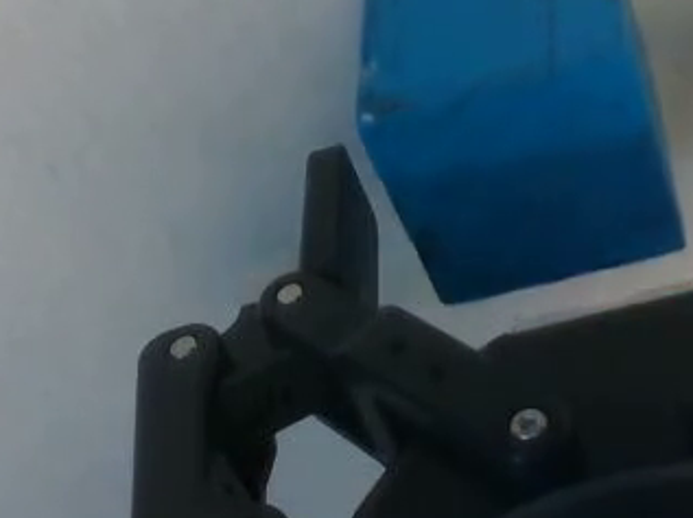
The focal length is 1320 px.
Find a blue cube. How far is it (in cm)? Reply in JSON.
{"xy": [512, 136], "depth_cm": 22.9}
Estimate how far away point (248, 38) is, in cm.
27.6
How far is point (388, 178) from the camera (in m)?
0.235
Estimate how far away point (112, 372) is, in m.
0.351
